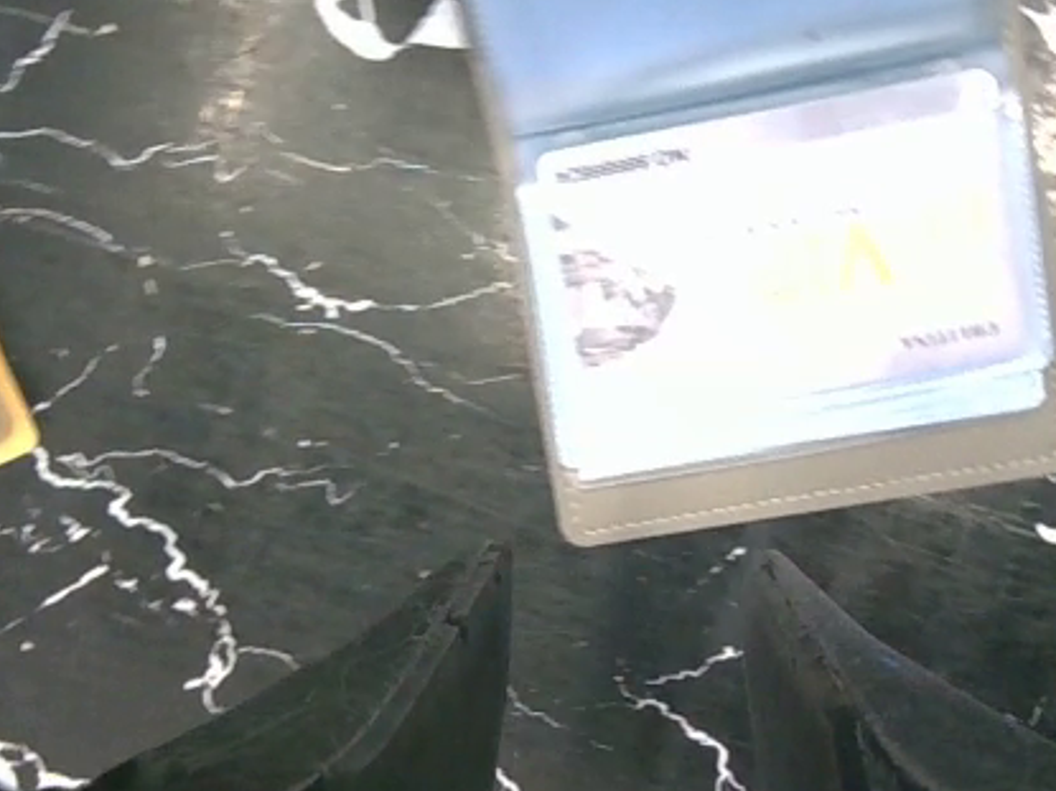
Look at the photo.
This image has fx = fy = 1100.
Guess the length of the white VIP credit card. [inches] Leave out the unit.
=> 3.8
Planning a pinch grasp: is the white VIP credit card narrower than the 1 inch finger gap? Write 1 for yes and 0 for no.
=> 0
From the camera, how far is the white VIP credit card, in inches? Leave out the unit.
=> 8.3
